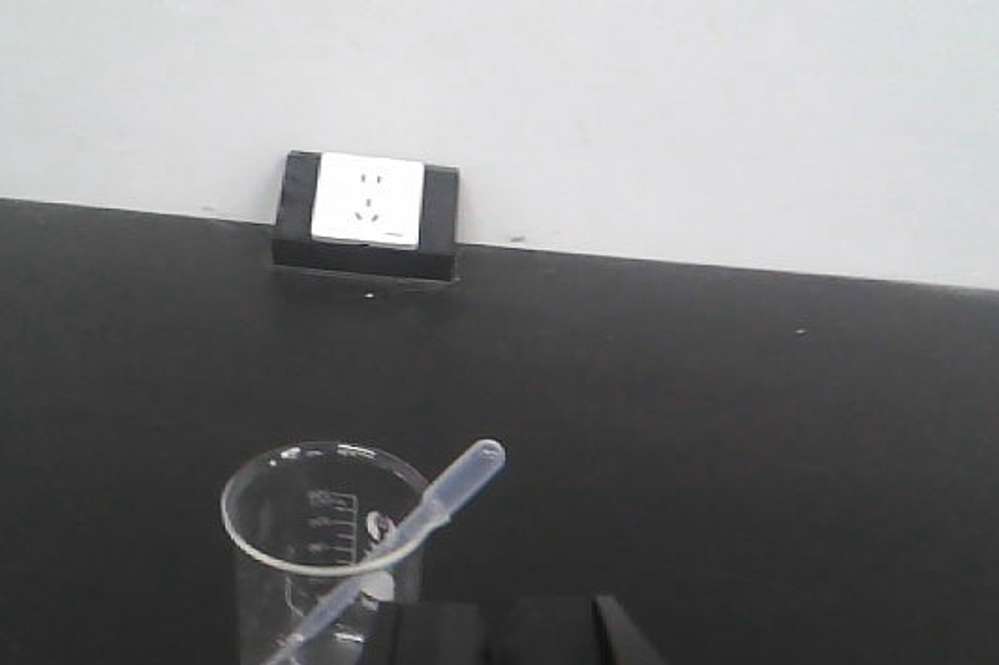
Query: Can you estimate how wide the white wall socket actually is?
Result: 8.8 cm.
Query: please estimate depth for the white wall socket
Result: 77.3 cm.
